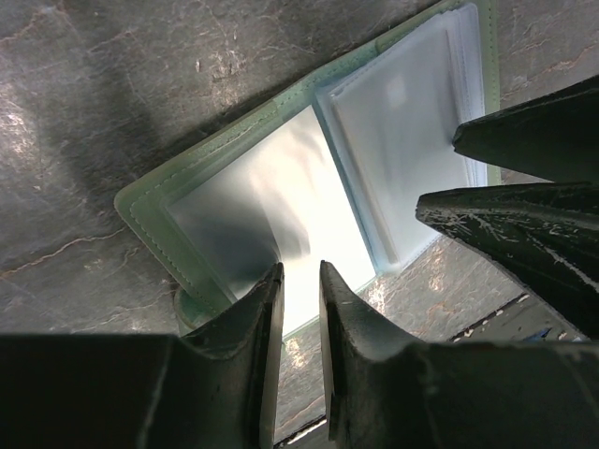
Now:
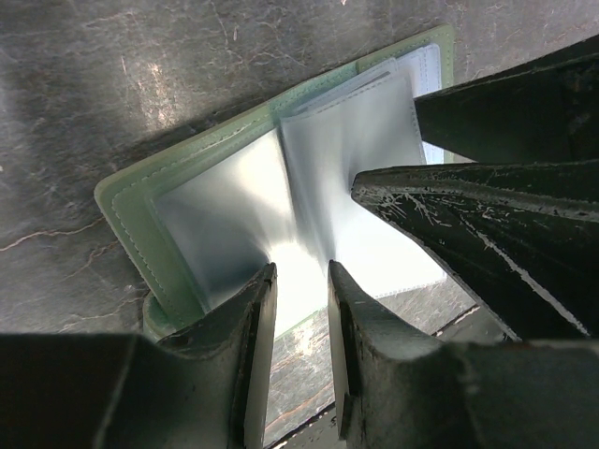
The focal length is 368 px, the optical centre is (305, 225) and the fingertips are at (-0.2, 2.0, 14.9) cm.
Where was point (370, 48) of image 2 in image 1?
[388, 21]
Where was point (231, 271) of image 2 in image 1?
[249, 265]
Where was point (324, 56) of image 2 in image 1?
[335, 39]
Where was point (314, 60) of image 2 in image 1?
[324, 45]
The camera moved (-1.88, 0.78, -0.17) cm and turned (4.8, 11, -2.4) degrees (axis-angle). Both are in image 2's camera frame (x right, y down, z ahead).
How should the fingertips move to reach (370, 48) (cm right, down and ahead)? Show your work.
In image 1: (388, 21)
Lens distortion: small
Corrected for the turn = (388, 21) rotated by (-4.8, -11, 2.4) degrees = (321, 66)
Disparity in x = 321 - 370 = -49 px
Pixels from centre = 321 - 305 = 16 px
Depth = (focal length × move right - pixels from centre × move ahead) / disparity = (368 × (-1.88) - 16 × (-0.17)) / (-49) = (-691.84 - (-2.72)) / (-49) = -689.12 / (-49) = 14.1 cm
Right of the camera = (x - centre x) × depth / focal length = (370 - 305) × 14.1 / 368 = 2.5 cm
Down from the camera = (y - centre y) × depth / focal length = (48 - 225) × 14.1 / 368 = -6.8 cm
From the fingertips = (right, down, depth) - fingertips = (2.5, -6.8, 14.1) - (-0.2, 2.0, 14.9) = (2.7, -8.8, -0.8) cm
Would closing now pinch that exact spot? no
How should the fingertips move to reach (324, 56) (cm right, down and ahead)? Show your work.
In image 1: (335, 39)
Lens distortion: small
Corrected for the turn = (335, 39) rotated by (-4.8, -11, 2.4) degrees = (271, 76)
Disparity in x = 271 - 324 = -53 px
Pixels from centre = 271 - 305 = -34 px
Depth = (focal length × move right - pixels from centre × move ahead) / disparity = (368 × (-1.88) - (-34) × (-0.17)) / (-53) = (-691.84 - 5.78) / (-53) = -697.62 / (-53) = 13.2 cm
Right of the camera = (x - centre x) × depth / focal length = (324 - 305) × 13.2 / 368 = 0.7 cm
Down from the camera = (y - centre y) × depth / focal length = (56 - 225) × 13.2 / 368 = -6.1 cm
From the fingertips = (right, down, depth) - fingertips = (0.7, -6.1, 13.2) - (-0.2, 2.0, 14.9) = (0.9, -8.1, -1.7) cm
Would closing now pinch that exact spot? no
